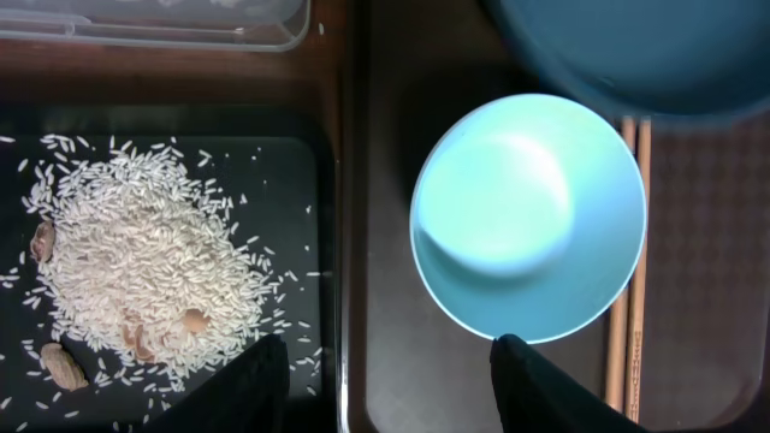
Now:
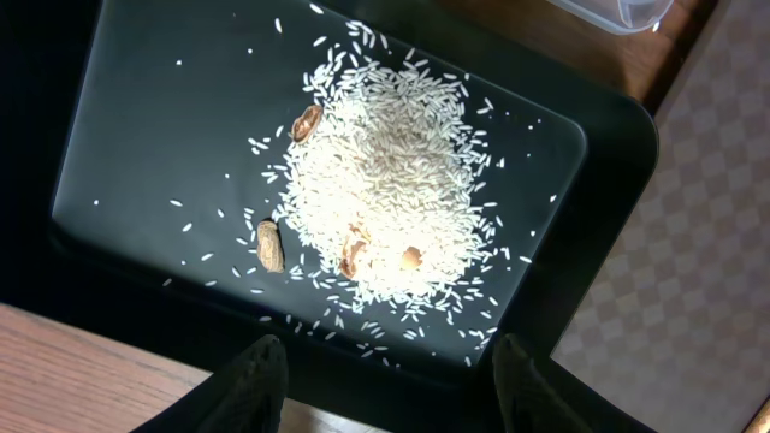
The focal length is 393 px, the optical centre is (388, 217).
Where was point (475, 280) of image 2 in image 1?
[277, 313]
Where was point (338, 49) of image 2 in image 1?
[44, 165]
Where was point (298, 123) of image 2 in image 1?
[35, 243]
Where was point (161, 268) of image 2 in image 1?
out of view
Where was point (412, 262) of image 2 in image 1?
[198, 323]
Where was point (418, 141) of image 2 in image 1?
[149, 214]
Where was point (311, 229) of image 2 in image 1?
[95, 333]
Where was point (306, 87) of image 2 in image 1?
[29, 209]
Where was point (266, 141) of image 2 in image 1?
[14, 271]
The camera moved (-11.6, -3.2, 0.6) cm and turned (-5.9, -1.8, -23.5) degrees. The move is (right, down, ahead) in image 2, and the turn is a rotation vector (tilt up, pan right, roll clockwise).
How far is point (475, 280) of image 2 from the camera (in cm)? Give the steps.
Same point in image 1: (277, 313)
Lens distortion: small
With the camera's turn undone = (277, 313) rotated by (5.9, 1.8, 23.5) degrees = (271, 223)
Disparity in x = 271 - 475 = -204 px
Pixels from centre = 271 - 388 = -117 px
Depth = (focal length * move right - pixels from centre * move ahead) / disparity = (393 * (-11.6) - (-117) * 0.6) / (-204) = (-4558.8 - (-70.2)) / (-204) = -4488.6 / (-204) = 22.0 cm
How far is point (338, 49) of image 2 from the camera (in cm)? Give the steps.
Same point in image 1: (44, 165)
Lens distortion: small
With the camera's turn undone = (44, 165) rotated by (5.9, 1.8, 23.5) degrees = (110, -7)
Disparity in x = 110 - 338 = -228 px
Pixels from centre = 110 - 388 = -278 px
Depth = (focal length * move right - pixels from centre * move ahead) / disparity = (393 * (-11.6) - (-278) * 0.6) / (-228) = (-4558.8 - (-166.8)) / (-228) = -4392 / (-228) = 19.3 cm
